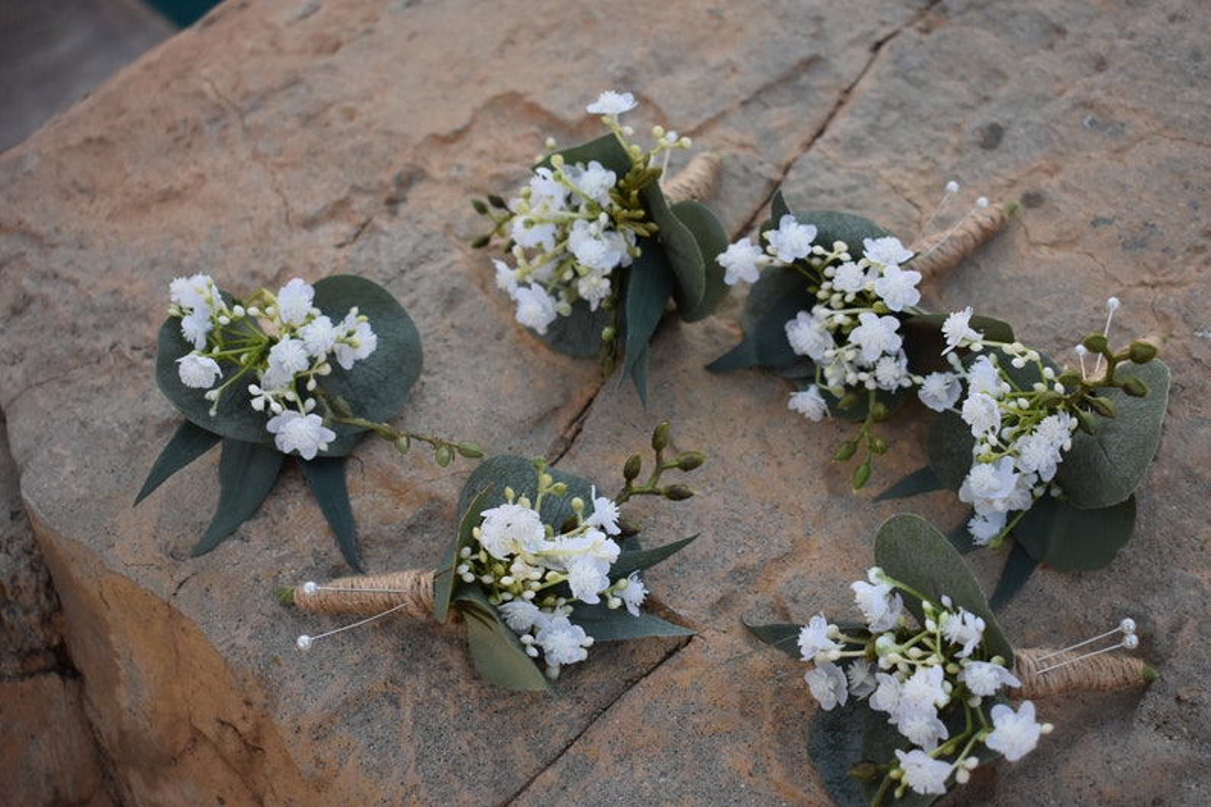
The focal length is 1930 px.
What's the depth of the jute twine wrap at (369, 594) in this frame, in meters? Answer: 0.630 metres
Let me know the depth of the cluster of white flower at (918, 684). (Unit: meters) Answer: 0.575 metres
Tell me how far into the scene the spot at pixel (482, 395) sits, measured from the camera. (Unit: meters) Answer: 0.701 metres
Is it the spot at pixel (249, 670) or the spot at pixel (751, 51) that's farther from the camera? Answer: The spot at pixel (751, 51)
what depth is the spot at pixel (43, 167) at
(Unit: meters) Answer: 0.794 metres
